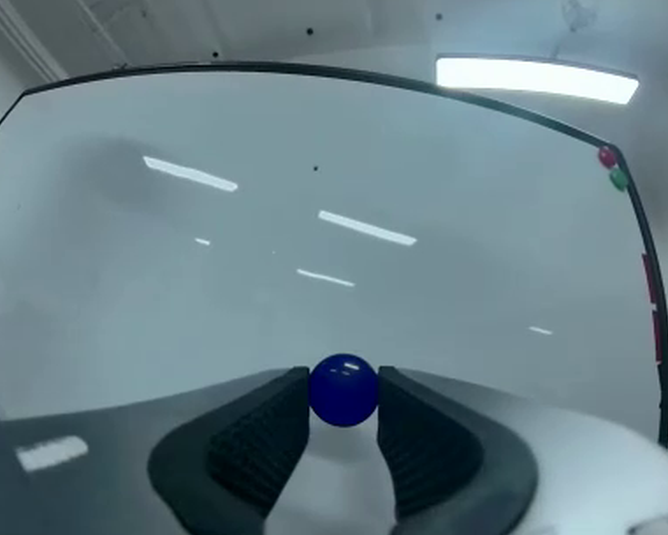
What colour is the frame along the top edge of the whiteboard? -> The frame along the top edge of the whiteboard is black.
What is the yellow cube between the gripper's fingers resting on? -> It's a dark blue ball, not a yellow cube, and it's held between the fingers.
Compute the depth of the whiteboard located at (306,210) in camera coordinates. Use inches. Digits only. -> 8.2
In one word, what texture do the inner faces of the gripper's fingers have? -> Ridged
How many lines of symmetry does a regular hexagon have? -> A regular hexagon has six lines of symmetry.
